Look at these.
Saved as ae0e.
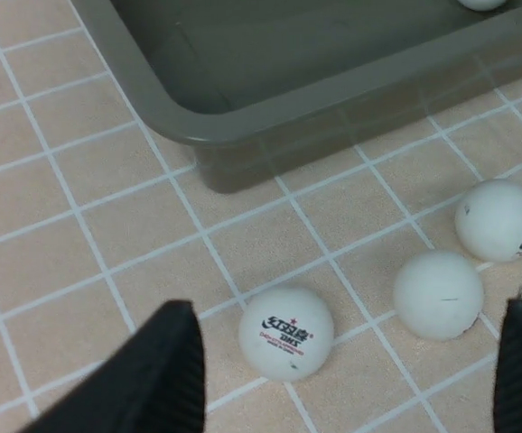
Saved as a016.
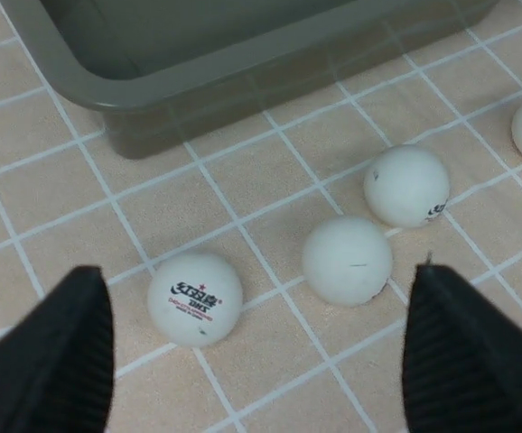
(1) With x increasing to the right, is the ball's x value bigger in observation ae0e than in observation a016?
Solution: yes
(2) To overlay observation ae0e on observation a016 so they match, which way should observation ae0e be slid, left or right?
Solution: left
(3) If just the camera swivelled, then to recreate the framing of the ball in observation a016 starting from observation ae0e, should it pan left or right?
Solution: right
